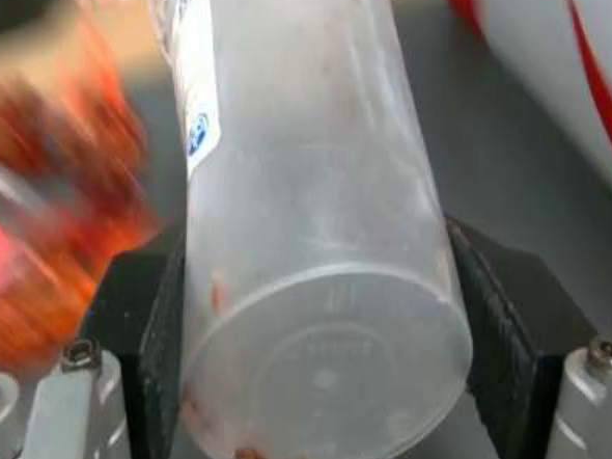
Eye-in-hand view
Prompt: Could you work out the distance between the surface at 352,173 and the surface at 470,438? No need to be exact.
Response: ~4 inches

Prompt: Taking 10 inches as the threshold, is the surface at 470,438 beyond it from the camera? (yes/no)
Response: no

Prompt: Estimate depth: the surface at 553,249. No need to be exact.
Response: ~9 inches

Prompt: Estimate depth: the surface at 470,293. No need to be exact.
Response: ~4 inches

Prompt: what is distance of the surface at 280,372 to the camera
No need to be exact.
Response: ~4 inches

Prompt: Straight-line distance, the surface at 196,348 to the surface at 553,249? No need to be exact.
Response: ~7 inches

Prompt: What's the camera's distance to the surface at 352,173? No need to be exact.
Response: ~4 inches

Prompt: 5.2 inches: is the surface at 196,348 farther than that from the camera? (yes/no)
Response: no

